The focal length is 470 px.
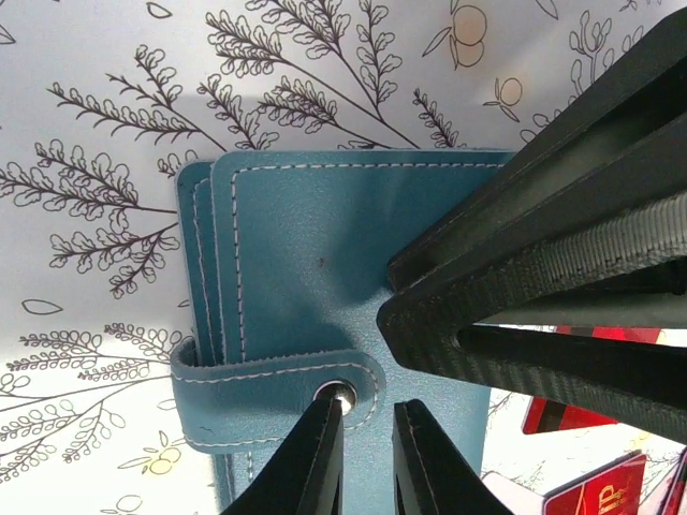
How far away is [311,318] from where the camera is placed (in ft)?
0.33

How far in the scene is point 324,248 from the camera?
98 millimetres

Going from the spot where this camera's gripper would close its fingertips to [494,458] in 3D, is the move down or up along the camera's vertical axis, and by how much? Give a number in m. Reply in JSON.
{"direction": "down", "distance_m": 0.038}

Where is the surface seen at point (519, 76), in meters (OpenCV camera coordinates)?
(0.045, -0.046, 0.117)

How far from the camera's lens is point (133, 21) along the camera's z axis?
0.288 ft

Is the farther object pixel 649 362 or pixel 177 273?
pixel 177 273

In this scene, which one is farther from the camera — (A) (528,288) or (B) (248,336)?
(B) (248,336)

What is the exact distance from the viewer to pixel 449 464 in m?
0.06

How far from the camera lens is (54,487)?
11.3cm

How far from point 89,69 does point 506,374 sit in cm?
9.7

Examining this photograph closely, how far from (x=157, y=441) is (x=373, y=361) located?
0.195 ft

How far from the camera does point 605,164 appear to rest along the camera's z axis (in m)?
0.07

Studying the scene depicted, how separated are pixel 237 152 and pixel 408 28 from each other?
0.05m

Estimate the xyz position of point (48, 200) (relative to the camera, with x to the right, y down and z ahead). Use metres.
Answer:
(-0.058, -0.011, 0.093)

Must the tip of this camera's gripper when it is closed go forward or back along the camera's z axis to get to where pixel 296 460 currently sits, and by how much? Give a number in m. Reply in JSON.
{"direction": "back", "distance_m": 0.028}

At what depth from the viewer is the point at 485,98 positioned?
0.380 ft

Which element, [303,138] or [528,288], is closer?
[528,288]

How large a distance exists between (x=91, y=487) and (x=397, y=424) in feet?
0.28

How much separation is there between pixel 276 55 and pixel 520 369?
8.0cm

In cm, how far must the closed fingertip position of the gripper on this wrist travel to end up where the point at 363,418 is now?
1.5

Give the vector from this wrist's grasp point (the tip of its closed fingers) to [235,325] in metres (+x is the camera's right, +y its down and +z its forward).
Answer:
(-0.028, -0.020, 0.002)

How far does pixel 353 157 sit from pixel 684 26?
0.208 feet

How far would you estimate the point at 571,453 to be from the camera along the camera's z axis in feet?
0.58

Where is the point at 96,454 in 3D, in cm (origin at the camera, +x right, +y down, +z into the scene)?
(-6.0, 4.8, 11.4)

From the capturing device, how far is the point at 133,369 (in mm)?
110
